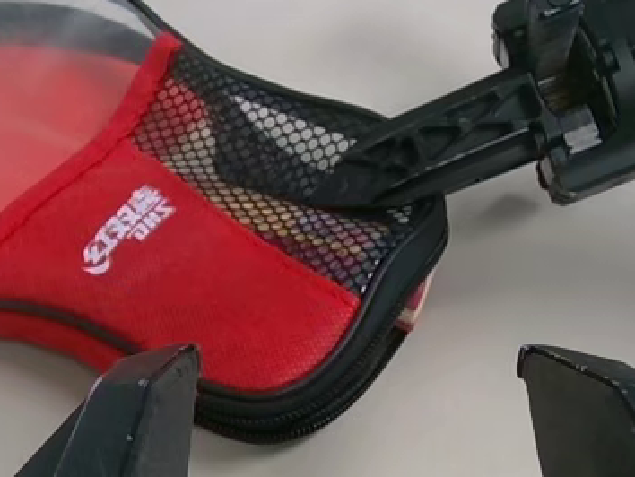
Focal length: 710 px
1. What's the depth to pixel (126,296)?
Around 0.199 m
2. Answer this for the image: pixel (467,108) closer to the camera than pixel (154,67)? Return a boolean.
True
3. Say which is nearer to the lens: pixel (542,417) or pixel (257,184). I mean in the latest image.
Pixel (542,417)
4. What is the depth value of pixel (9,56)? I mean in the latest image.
Around 0.287 m
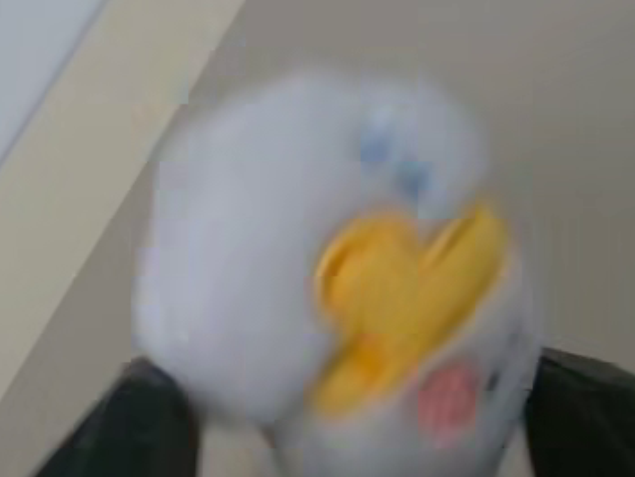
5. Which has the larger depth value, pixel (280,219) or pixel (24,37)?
Pixel (24,37)
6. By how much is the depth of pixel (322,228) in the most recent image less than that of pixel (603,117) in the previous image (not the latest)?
0.109 m
